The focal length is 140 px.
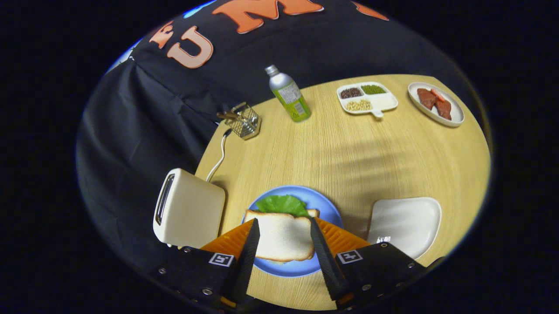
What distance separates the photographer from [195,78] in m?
0.57

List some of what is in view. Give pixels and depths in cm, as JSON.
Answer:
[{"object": "toaster", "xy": [188, 213], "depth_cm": 25.1}, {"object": "leafy greens", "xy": [281, 204], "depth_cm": 25.8}, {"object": "blue plate", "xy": [323, 204], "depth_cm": 22.4}]

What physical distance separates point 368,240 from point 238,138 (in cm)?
53.3

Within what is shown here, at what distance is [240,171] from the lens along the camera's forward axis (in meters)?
0.41

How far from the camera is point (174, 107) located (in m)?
0.69

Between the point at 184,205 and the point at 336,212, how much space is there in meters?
0.31

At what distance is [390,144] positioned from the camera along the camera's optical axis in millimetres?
236

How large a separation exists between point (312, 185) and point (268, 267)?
0.21 m

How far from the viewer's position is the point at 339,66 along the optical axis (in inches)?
15.91

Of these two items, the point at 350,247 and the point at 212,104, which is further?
the point at 212,104

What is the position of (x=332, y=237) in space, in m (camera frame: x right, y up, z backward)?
(0.040, -0.070, -0.097)

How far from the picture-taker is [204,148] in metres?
0.92

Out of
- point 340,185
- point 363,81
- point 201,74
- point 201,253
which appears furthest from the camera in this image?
point 201,74

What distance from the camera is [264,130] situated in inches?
18.50

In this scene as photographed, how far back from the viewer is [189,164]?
0.83 m

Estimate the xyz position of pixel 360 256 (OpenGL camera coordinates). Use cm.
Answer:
(4.6, -6.5, -5.8)

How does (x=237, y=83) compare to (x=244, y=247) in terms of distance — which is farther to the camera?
(x=237, y=83)

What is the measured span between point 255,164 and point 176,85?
860 mm
